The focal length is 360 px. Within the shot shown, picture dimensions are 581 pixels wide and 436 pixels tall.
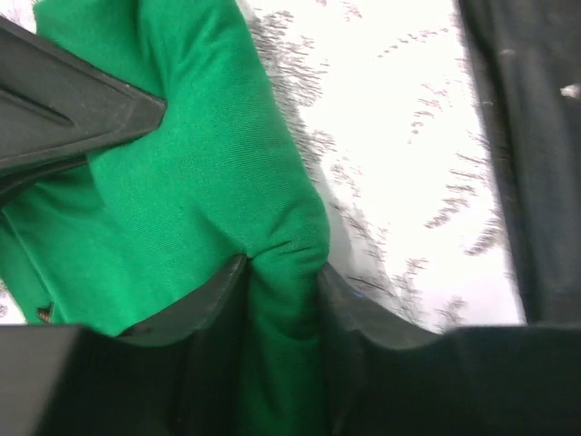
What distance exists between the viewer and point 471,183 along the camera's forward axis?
143 millimetres

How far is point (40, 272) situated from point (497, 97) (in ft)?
0.706

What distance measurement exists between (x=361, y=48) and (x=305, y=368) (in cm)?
12.8

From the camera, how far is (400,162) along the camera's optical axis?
148 millimetres

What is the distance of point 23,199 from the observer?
168mm

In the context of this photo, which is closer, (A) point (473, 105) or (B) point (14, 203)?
(A) point (473, 105)

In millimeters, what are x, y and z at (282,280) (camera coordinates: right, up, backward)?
(0, -21, -127)

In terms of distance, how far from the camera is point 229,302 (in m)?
0.094

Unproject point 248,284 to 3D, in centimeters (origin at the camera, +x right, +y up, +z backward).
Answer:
(-1.1, -1.9, -10.9)

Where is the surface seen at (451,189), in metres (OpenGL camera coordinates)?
(0.069, 0.013, -0.144)

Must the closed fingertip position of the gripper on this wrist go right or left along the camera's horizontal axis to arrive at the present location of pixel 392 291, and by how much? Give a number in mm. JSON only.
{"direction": "right", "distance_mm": 48}

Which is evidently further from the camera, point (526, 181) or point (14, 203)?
point (14, 203)

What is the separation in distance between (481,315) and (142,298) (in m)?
0.145

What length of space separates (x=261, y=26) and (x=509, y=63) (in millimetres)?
103

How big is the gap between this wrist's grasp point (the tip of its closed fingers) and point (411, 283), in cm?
5.7

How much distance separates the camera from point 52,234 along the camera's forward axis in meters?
0.166

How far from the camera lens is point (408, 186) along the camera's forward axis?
148 mm

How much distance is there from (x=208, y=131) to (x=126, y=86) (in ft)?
0.121

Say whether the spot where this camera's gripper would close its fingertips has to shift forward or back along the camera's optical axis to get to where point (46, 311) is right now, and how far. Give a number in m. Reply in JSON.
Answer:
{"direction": "forward", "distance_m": 0.028}

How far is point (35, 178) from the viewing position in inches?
5.98

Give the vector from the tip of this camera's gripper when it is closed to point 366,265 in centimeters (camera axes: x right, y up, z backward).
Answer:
(3.7, -0.1, -0.5)

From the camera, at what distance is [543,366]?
0.032 m

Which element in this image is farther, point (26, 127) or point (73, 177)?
point (73, 177)

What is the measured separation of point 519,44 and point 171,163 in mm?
143

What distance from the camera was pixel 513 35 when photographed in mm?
137
